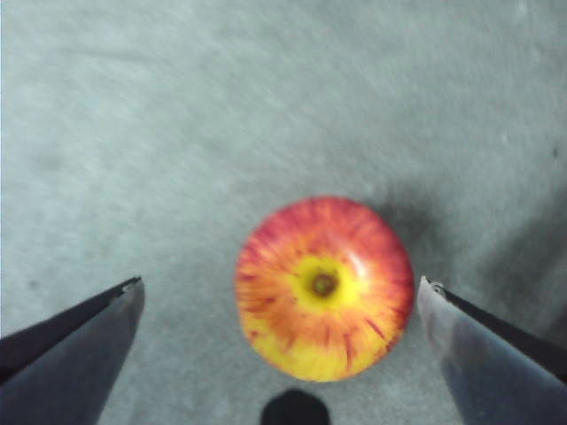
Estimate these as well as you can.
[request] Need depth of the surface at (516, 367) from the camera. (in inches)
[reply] About 3.5 inches
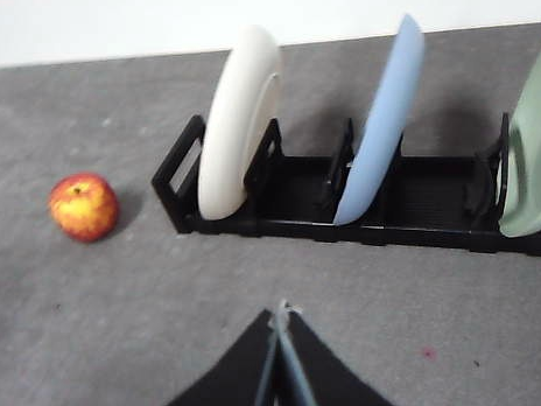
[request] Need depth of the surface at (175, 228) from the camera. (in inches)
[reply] About 22.9 inches
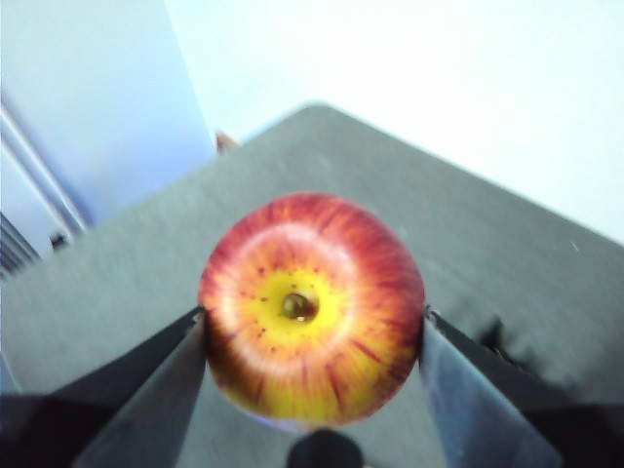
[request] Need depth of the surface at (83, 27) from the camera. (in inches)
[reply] About 44.2 inches
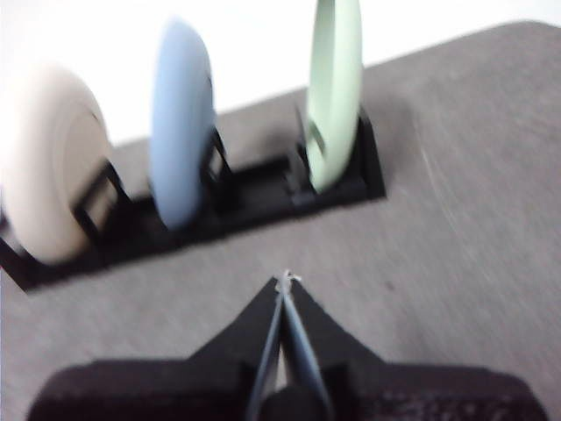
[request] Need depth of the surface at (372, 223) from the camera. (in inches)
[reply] About 13.9 inches
